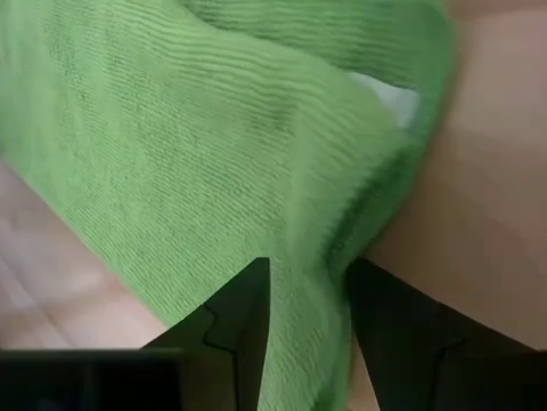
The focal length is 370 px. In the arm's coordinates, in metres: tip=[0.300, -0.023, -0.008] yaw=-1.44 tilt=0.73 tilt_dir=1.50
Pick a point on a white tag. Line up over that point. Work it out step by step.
White tag: at (399, 98)
Where the gripper would land: (317, 269)
Offset right in the image ≈ 0.018 m
Offset up in the image ≈ 0.048 m
Image right, in the arm's axes = (cos(yaw), sin(yaw)) = (cos(-1.44), sin(-1.44)) = (0.130, -0.991)
Image up, in the arm's axes = (-sin(yaw), cos(yaw)) = (0.991, 0.130)
Move = offset right · image right + offset up · image up = 0.018 · (0.130, -0.991) + 0.048 · (0.991, 0.130) = (0.050, -0.012) m
Goal = tip + move = (0.300, -0.023) + (0.050, -0.012) = (0.350, -0.035) m
Length of the move = √(0.050² + (-0.012)²) = 0.051 m
Lined up to begin with (within 0.02 m)? 0.051 ≥ 0.02, so no
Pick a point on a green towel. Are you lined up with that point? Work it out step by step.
Green towel: at (184, 115)
Where the gripper would land: (317, 269)
Offset right in the image ≈ -0.068 m
Offset up in the image ≈ 0.044 m
Image right, in the arm's axes = (cos(yaw), sin(yaw)) = (cos(-1.44), sin(-1.44)) = (0.130, -0.991)
Image up, in the arm's axes = (-sin(yaw), cos(yaw)) = (0.991, 0.130)
Move = offset right · image right + offset up · image up = -0.068 · (0.130, -0.991) + 0.044 · (0.991, 0.130) = (0.035, 0.073) m
Goal = tip + move = (0.300, -0.023) + (0.035, 0.073) = (0.335, 0.050) m
Length of the move = √(0.035² + 0.073²) = 0.081 m
Lined up (within 0.02 m)? 0.081 ≥ 0.02, so no
